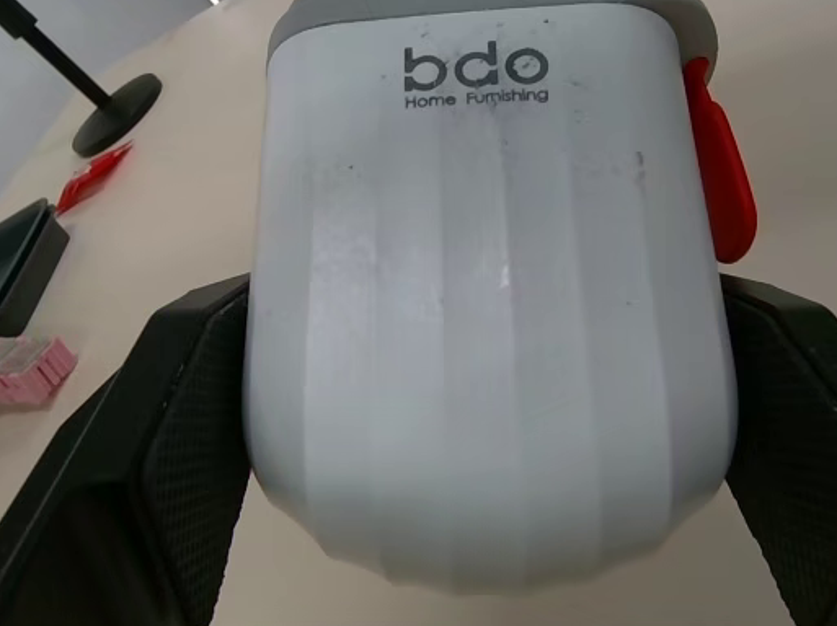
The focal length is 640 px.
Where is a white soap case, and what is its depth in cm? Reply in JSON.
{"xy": [491, 274], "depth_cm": 7.4}
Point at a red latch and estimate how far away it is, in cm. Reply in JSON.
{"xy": [717, 158], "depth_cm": 9.5}
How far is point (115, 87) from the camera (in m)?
0.704
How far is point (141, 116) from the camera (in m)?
0.572
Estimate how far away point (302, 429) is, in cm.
7.2
